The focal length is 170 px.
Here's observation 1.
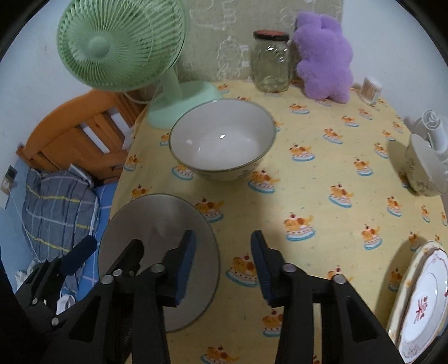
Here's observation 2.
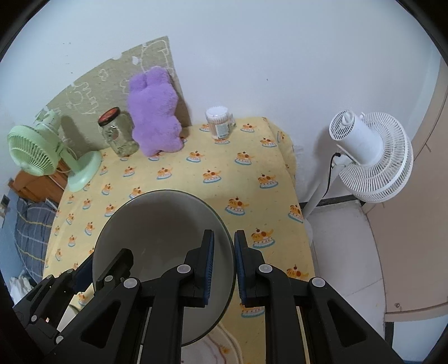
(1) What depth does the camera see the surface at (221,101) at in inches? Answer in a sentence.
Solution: The depth at the surface at (221,101) is 16.8 in.
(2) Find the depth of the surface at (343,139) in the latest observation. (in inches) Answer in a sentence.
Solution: The estimated depth of the surface at (343,139) in the latest observation from the camera is 12.8 in.
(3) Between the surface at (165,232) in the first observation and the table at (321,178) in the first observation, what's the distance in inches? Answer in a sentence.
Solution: The distance separating the surface at (165,232) in the first observation and the table at (321,178) in the first observation is roughly 8.3 in.
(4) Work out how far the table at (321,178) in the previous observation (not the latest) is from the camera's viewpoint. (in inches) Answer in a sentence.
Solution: The depth at the table at (321,178) in the previous observation (not the latest) is 8.4 in.
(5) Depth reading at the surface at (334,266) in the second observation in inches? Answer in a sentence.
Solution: Along the camera's viewing axis, the surface at (334,266) in the second observation is 31.8 in out.
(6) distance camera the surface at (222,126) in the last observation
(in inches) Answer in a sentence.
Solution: The estimated depth of the surface at (222,126) in the last observation from the camera is 15.3 in.
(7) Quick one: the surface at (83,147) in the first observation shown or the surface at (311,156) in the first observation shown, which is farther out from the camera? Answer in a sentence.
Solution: Between the surface at (311,156) in the first observation shown and the surface at (83,147) in the first observation shown, the greater distance from the camera belongs to the surface at (83,147) in the first observation shown.
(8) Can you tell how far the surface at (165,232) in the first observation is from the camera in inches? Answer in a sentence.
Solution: Relative to the camera, the surface at (165,232) in the first observation sits at a depth of 5.9 in.
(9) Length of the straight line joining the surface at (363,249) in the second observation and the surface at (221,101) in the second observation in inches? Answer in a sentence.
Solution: The distance separating the surface at (363,249) in the second observation and the surface at (221,101) in the second observation is roughly 46.7 in.
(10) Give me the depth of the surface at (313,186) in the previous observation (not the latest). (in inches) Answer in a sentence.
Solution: Relative to the camera, the surface at (313,186) in the previous observation (not the latest) sits at a depth of 8.3 in.
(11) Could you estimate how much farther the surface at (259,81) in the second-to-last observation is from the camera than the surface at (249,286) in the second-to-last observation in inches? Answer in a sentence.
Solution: The depth gap between the surface at (249,286) in the second-to-last observation and the farther surface at (259,81) in the second-to-last observation is 5.8 in.
